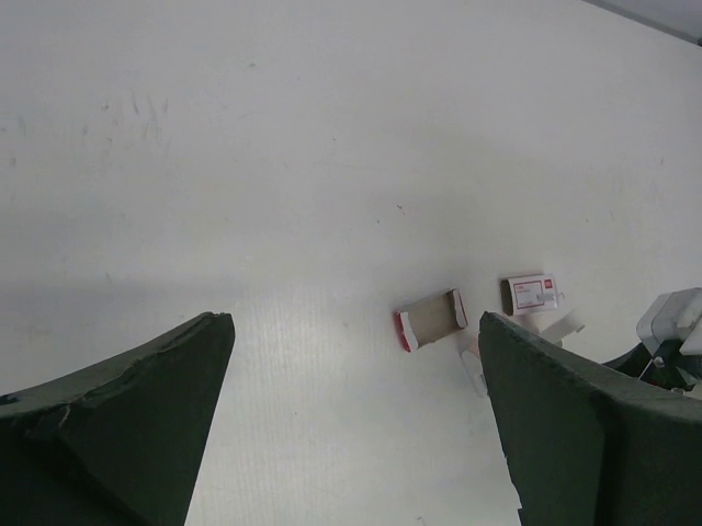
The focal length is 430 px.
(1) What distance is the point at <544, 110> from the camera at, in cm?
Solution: Depth: 50.3 cm.
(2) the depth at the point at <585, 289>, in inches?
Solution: Maybe 20.0 in.
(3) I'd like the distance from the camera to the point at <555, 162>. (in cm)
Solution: About 50.3 cm.
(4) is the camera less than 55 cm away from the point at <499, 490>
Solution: Yes
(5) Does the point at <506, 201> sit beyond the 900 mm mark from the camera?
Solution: No
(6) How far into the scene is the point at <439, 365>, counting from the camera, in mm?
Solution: Somewhere near 409 mm.
